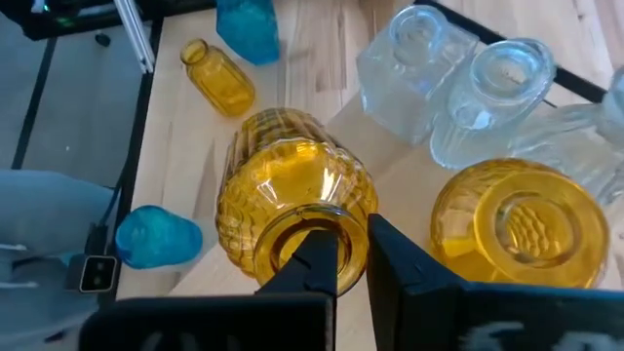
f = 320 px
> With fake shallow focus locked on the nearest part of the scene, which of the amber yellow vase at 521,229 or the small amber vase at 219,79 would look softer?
the small amber vase
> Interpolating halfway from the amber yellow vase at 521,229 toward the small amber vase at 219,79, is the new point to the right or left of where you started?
left
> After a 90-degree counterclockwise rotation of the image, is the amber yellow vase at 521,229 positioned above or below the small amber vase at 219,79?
above
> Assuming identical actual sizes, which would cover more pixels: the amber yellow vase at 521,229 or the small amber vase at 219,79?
the amber yellow vase
